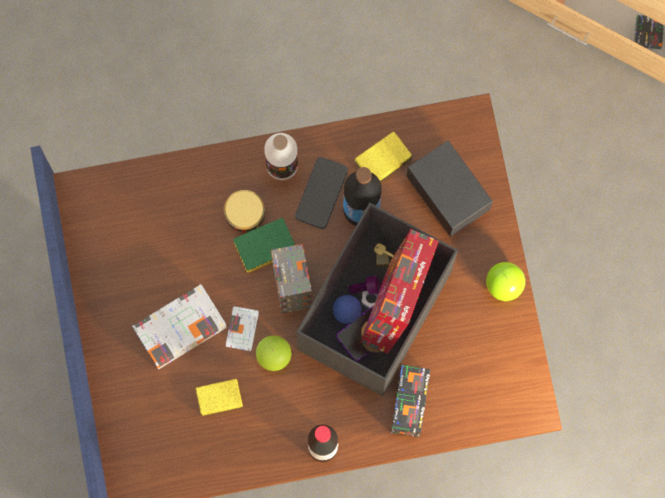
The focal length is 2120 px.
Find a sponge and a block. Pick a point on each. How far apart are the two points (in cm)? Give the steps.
Sponge: at (219, 397), depth ≈ 432.7 cm
Block: at (381, 260), depth ≈ 439.1 cm
Offset across the image ≈ 43.7 cm
Depth offset = 439.1 - 432.7 = 6.4 cm
Distance = √(offset across the image² + depth offset²) = √(43.7² + 6.4²) = 44.2 cm
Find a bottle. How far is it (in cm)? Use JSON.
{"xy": [360, 193], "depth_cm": 422.0}
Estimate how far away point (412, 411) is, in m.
4.284
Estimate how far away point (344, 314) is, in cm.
432.5
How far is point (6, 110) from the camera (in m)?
5.431
